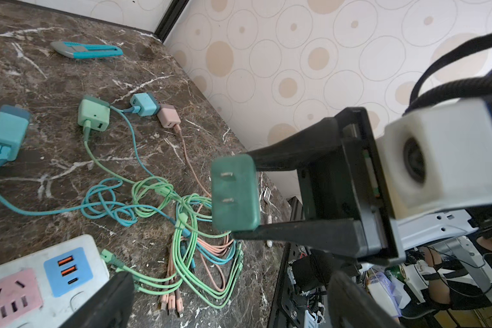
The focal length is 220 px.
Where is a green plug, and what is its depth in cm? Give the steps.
Pixel: (235, 211)
Edge pixels: (212, 194), (258, 191)
Size in the image = √((258 - 212)² + (194 - 191)²) = 46 px
Physical size ≈ 2.6 cm
Depth = focal length · physical size / size in the image = 220 · 2.6 / 46 = 12.4 cm
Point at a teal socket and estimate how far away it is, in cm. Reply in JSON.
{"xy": [12, 119], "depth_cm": 24.1}
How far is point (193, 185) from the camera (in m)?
0.45
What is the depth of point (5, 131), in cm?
23.3
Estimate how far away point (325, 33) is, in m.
0.61
